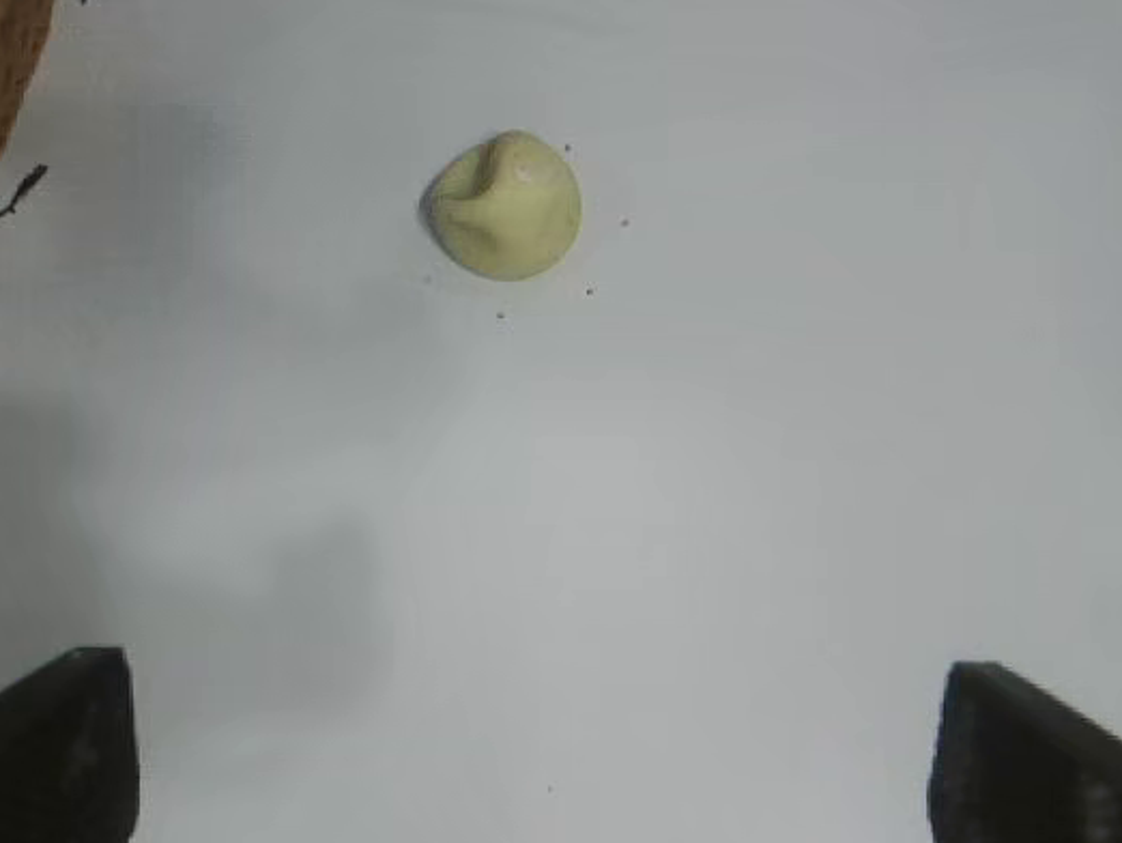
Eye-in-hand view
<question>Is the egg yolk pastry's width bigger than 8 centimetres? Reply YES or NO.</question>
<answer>NO</answer>
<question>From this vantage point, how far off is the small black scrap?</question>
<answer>approx. 45.2 centimetres</answer>
